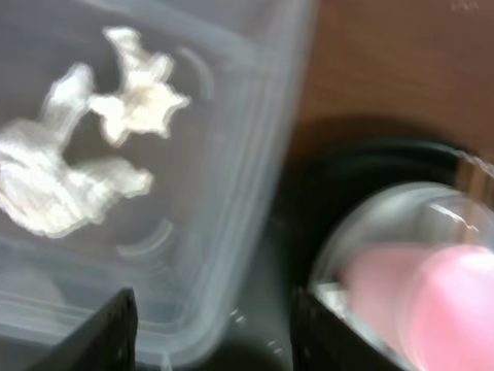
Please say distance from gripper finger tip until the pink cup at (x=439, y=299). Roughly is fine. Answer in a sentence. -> The straight-line distance between the gripper tips and the pink cup at (x=439, y=299) is 6 in.
